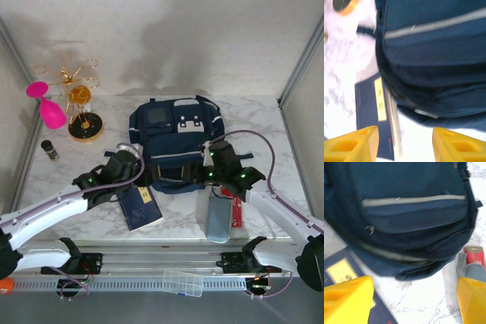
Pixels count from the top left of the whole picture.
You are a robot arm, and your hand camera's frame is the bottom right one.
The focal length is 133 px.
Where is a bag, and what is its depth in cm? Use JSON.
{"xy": [414, 212], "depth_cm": 23.8}
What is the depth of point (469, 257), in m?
0.378
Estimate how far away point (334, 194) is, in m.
0.207
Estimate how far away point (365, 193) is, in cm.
20.5
